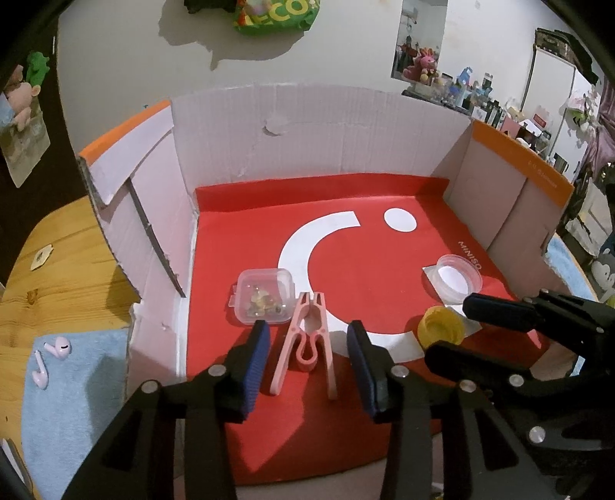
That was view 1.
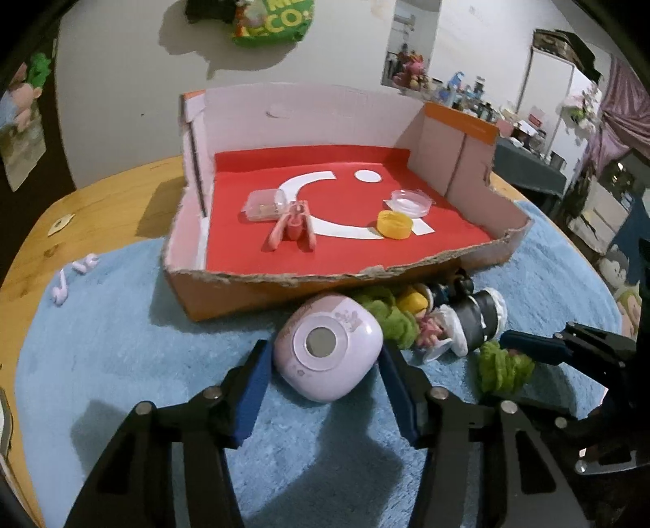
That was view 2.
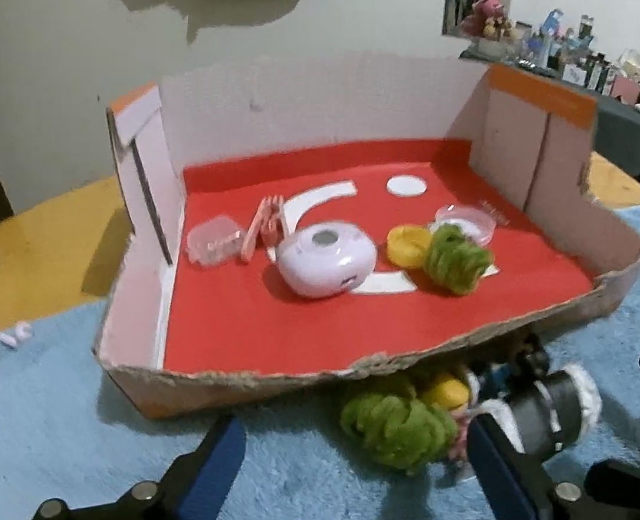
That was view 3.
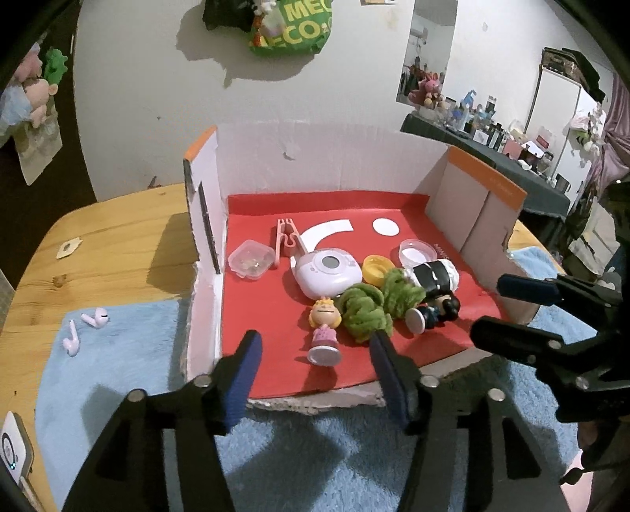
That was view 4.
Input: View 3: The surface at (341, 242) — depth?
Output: 187 millimetres.
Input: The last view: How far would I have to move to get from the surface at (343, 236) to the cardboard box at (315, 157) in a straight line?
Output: 91 millimetres.
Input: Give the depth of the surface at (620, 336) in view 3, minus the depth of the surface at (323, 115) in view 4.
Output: -879 millimetres.
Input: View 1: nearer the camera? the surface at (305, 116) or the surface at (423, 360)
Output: The surface at (423, 360).
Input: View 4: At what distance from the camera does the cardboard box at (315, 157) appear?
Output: 234 millimetres.
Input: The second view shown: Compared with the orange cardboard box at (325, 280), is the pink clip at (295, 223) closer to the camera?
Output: No.
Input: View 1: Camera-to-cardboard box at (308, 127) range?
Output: 161 millimetres.
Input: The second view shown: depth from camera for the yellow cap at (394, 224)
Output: 197 millimetres.
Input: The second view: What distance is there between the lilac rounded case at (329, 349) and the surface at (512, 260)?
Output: 227 millimetres.
